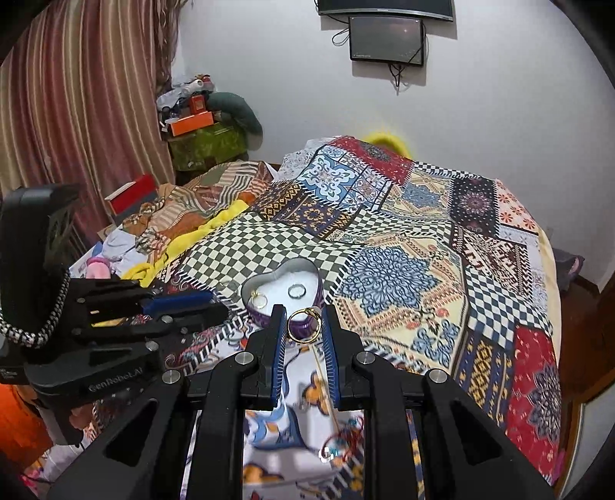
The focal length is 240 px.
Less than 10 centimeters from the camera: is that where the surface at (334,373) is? yes
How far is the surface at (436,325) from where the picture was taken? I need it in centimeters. 20.9 centimeters
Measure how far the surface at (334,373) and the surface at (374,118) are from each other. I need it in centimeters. 141.6 centimeters
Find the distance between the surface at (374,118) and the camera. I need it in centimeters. 115.3 centimeters
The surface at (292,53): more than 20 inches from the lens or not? yes
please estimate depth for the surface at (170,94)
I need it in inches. 53.0 inches
